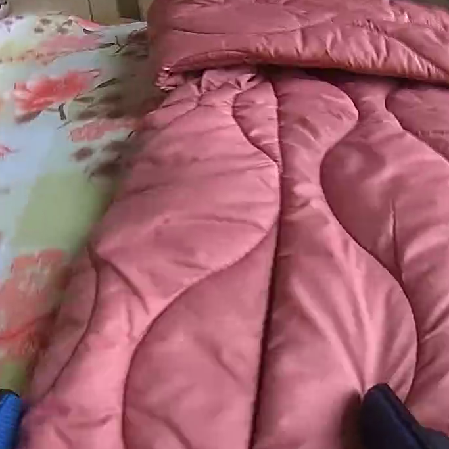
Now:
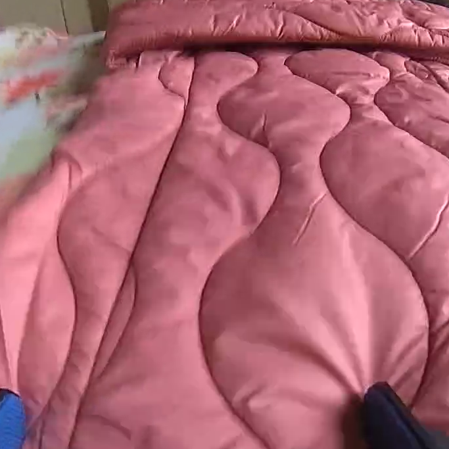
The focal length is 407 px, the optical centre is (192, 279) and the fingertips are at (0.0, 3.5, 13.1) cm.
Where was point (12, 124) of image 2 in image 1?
[29, 153]
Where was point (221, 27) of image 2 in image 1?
[311, 49]
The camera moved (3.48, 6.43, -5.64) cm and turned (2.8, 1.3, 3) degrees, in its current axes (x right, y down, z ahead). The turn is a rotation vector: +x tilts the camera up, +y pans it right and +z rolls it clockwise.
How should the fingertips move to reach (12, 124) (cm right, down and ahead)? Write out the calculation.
Match in image 1: (29, 153)
Lens distortion: too large to triangulate
Depth by eye ≈ 28.6 cm
Right of the camera ≈ -14.4 cm
Down from the camera ≈ -12.4 cm
From the fingertips = (right, down, depth) − fingertips = (-14.4, -12.4, 28.6) − (0.0, 3.5, 13.1) = (-14.4, -15.9, 15.5) cm
Is that point where the fingertips would close? no
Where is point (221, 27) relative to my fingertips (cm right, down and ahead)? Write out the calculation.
Match in image 1: (311, 49)
Lens distortion: too large to triangulate
Depth by eye ≈ 26.3 cm
Right of the camera ≈ 2.2 cm
Down from the camera ≈ -18.9 cm
From the fingertips = (right, down, depth) − fingertips = (2.2, -18.9, 26.3) − (0.0, 3.5, 13.1) = (2.2, -22.4, 13.2) cm
Is that point where the fingertips would close? no
